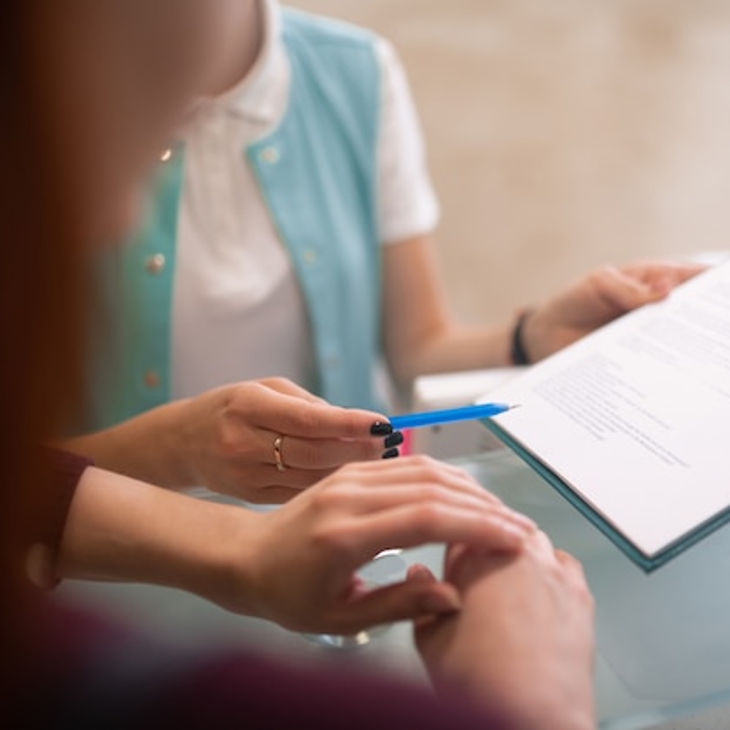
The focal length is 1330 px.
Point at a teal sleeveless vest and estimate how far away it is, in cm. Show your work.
Pixel: (305, 223)
Edges: (102, 426), (379, 72)
Size in pixels = √((379 − 102)² + (426 − 72)²) = 449 px
True size ≈ 39.0 cm
Depth = focal length × true size / size in pixels = 1330 × 39.0 / 449 = 115.5 cm
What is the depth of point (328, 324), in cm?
115.3
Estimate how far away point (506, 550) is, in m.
0.62
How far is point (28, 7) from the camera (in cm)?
49.0
